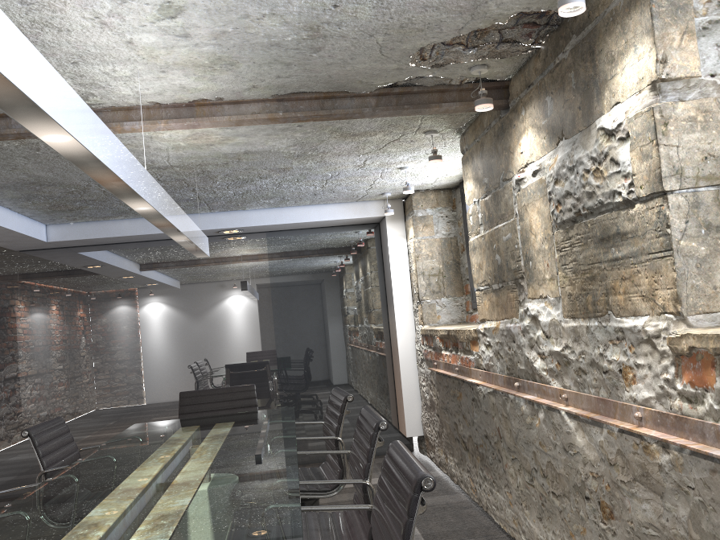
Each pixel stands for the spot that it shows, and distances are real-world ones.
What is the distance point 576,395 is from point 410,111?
1390 millimetres

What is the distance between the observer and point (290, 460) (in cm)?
251

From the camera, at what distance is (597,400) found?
2.37 metres

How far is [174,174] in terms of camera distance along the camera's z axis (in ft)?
14.1

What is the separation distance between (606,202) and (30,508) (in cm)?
199

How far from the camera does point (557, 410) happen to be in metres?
2.81

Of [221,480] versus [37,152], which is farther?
[37,152]

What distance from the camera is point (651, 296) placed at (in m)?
2.03

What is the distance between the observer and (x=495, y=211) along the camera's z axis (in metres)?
3.42

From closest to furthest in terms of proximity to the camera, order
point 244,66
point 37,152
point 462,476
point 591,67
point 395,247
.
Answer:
point 591,67
point 244,66
point 37,152
point 462,476
point 395,247

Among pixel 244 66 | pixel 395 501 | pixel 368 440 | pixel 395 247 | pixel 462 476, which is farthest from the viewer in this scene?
pixel 395 247

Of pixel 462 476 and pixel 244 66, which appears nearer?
pixel 244 66

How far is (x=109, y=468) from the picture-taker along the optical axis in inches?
106

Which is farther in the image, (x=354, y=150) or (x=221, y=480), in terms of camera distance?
(x=354, y=150)

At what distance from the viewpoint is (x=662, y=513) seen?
2.06 meters

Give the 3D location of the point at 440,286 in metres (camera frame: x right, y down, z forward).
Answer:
(0.63, 0.13, 5.57)

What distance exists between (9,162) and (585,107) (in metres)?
2.89

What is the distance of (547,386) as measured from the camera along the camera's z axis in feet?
9.28

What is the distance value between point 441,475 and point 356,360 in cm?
137

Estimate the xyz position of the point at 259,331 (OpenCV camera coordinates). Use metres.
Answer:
(-0.86, 0.53, 6.13)

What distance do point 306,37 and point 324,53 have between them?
0.17m

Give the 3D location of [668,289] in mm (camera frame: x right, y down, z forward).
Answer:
(841, 53, 1933)

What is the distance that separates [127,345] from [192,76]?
150 inches
